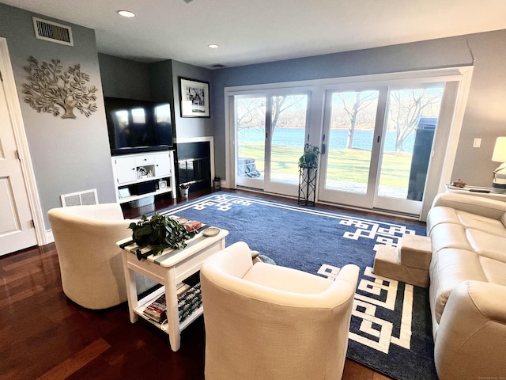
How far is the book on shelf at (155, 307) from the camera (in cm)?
165.4
